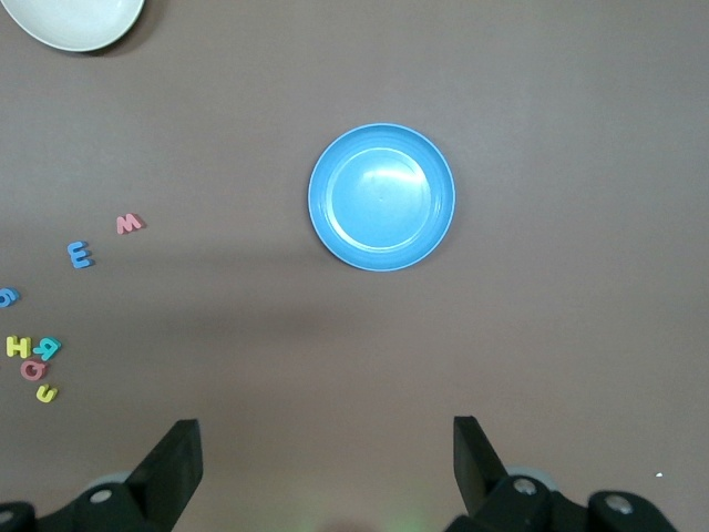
will need to grip the blue plate at (x=382, y=188), how wide is it The blue plate at (x=382, y=188): about 7.7 in.
